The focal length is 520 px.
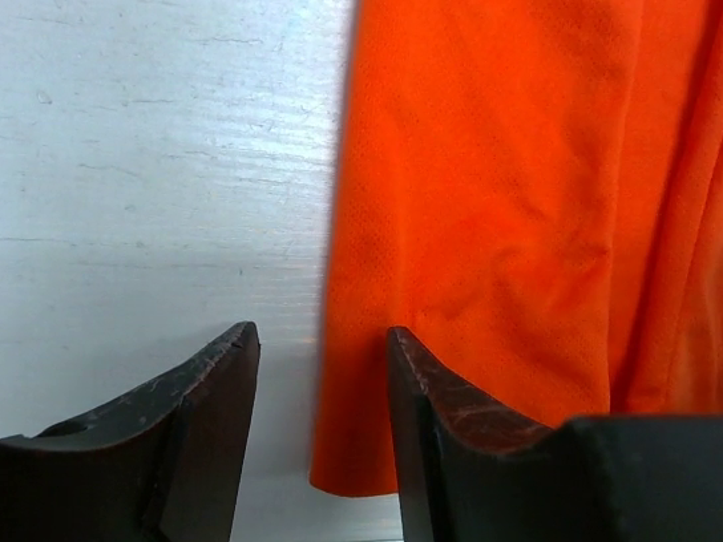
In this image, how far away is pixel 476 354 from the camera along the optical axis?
171 mm

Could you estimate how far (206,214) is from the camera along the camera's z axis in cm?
15.0

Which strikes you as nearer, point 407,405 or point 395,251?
point 407,405

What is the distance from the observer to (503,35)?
16.5cm

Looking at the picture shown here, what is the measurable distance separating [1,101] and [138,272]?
2.28 inches

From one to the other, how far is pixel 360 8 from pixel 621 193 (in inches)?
4.10

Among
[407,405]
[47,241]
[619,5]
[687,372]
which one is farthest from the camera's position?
[687,372]

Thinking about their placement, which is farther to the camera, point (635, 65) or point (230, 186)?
point (635, 65)

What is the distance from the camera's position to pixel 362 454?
0.530ft

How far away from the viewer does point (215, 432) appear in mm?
107

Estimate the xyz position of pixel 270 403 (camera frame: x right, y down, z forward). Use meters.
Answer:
(-0.028, 0.041, 0.159)

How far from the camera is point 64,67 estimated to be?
139 millimetres

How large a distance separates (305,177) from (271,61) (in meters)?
0.034

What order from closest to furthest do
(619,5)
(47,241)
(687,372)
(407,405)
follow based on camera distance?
(407,405)
(47,241)
(619,5)
(687,372)

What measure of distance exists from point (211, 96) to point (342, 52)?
0.041 metres

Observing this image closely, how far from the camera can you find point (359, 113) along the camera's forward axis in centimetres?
15.5

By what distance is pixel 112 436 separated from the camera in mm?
69

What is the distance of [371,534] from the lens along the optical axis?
0.558 feet

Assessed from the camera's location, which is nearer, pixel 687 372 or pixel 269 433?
pixel 269 433

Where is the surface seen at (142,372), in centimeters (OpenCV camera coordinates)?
(-6.4, 3.0, 15.0)

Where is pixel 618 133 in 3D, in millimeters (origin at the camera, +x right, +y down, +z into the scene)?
(83, -45, 173)

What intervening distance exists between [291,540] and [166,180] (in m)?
0.118

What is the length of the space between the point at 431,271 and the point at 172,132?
0.088 metres
